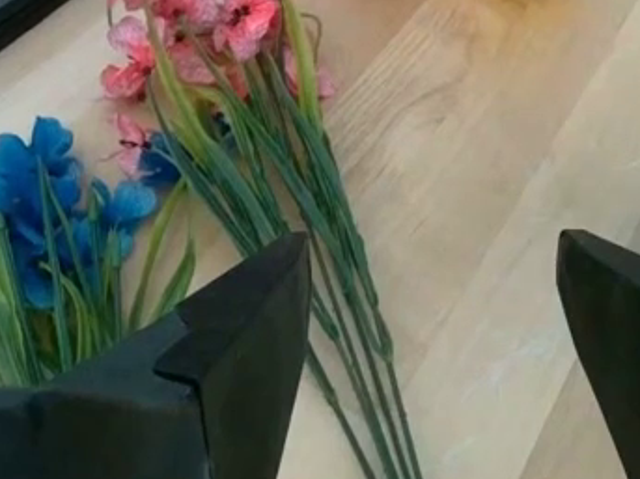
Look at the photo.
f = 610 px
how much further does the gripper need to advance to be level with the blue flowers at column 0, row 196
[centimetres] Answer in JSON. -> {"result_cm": 10.0}
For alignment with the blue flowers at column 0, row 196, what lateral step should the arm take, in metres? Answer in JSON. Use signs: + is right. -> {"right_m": -0.145}
